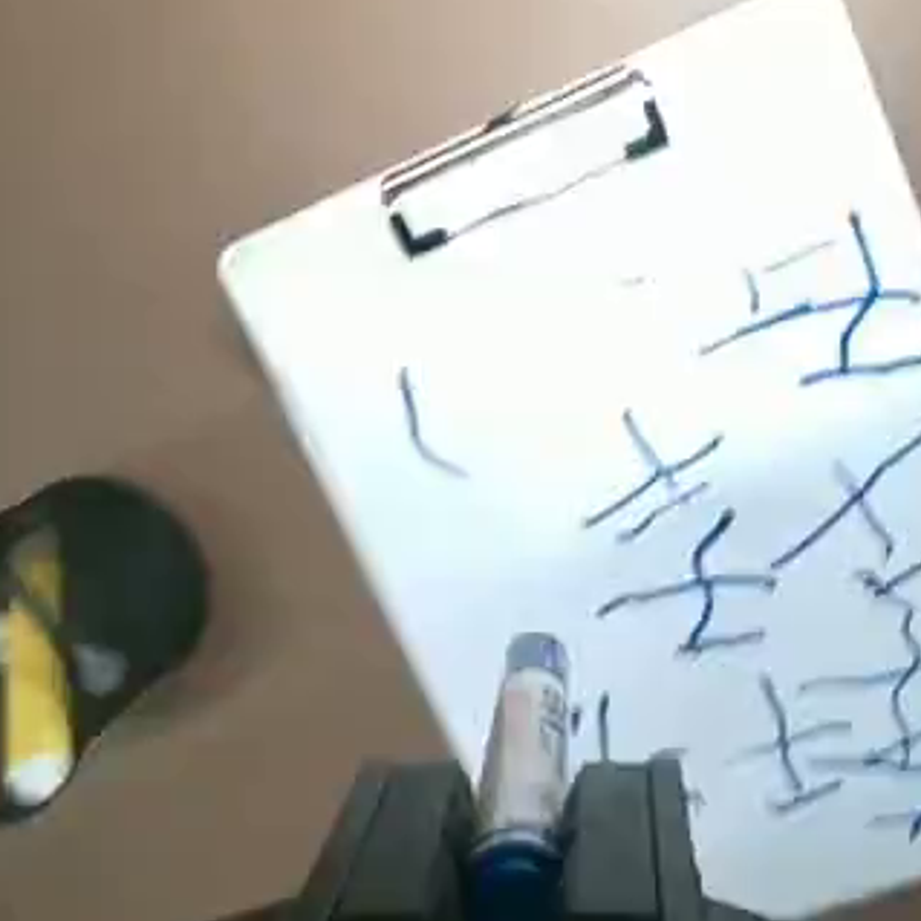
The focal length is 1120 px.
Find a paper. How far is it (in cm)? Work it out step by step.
Location: (674, 431)
Opposite edges: (516, 109), (879, 896)
Apparent size = sqrt((879 - 516)^2 + (896 - 109)^2) = 867 px
Real size ≈ 31.0 cm
Distance from the camera = focal length * real size / apparent size = 1120 * 31.0 / 867 = 40.0 cm
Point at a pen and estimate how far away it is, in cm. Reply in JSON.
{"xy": [521, 778], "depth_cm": 14.6}
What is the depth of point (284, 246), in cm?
37.7
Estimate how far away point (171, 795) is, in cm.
43.4
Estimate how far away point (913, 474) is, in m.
0.38
